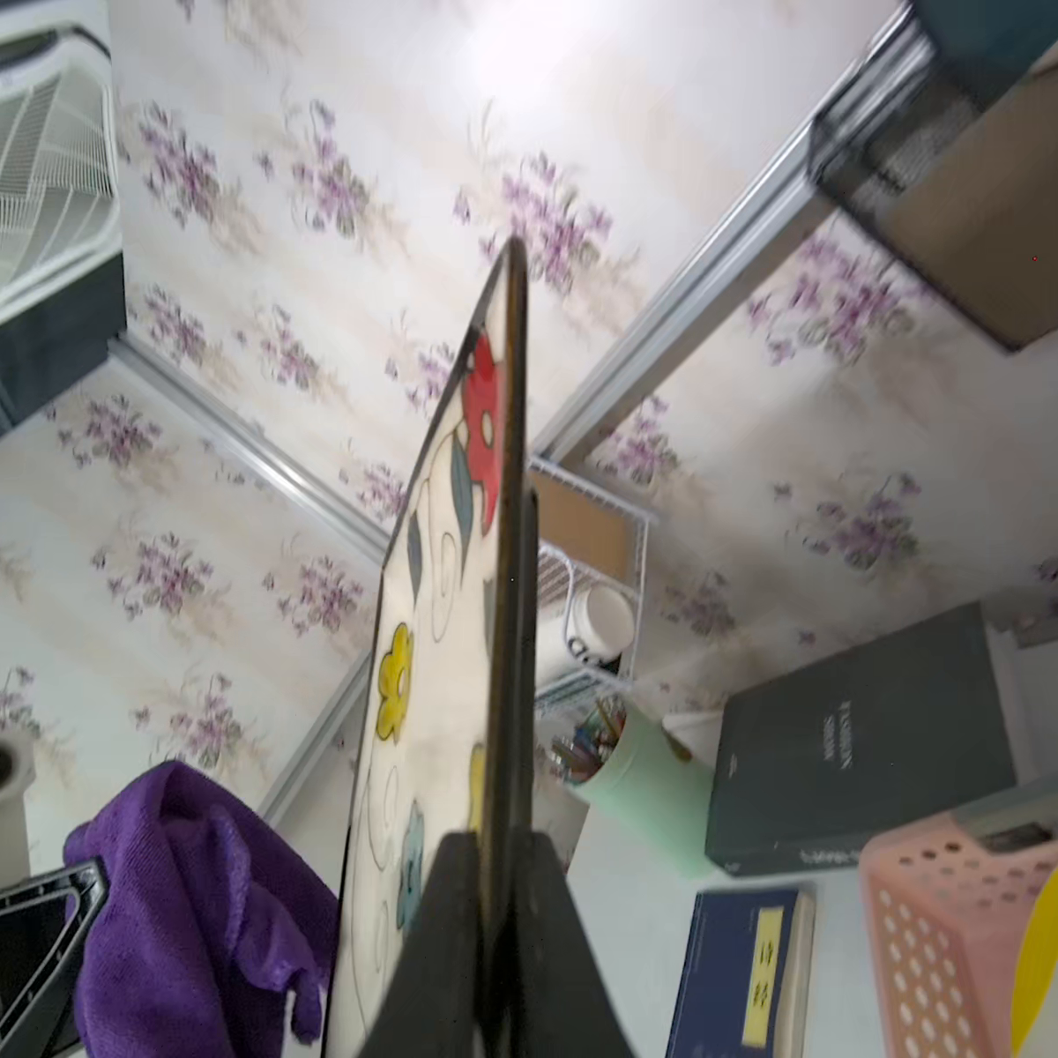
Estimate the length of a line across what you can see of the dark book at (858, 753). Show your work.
Real span ≈ 27.7 cm
Edge pixels: (709, 813), (1015, 691)
Span in pixels = √((1015 - 709)² + (813 - 691)²) = 329 px
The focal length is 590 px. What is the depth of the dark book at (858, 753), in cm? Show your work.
Depth = focal length · real span / span in pixels = 590 · 27.7 / 329 = 49.7 cm
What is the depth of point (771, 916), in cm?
50.6
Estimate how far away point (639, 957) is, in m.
0.62
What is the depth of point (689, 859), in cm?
60.7
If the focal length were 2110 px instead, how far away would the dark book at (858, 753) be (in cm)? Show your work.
Depth = focal length · real span / span in pixels = 2110 · 27.7 / 329 = 177.7 cm
